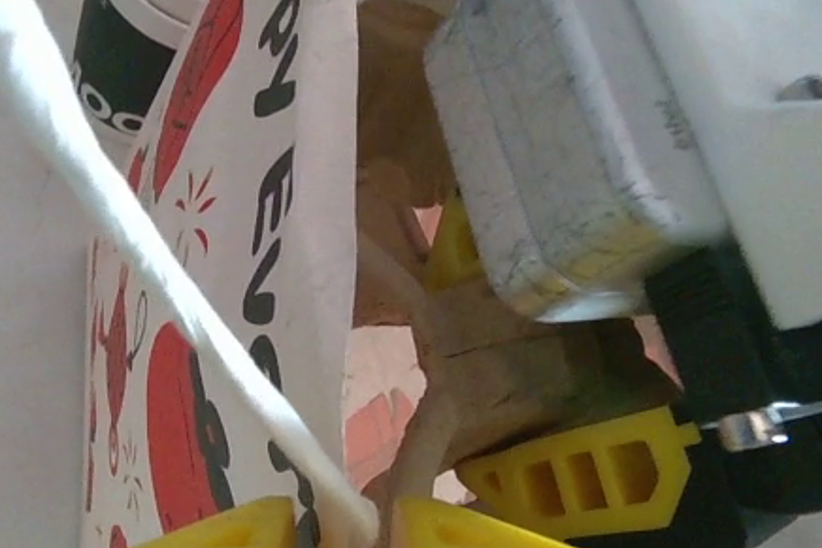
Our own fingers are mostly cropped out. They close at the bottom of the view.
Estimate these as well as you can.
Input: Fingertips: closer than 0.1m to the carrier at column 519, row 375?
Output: yes
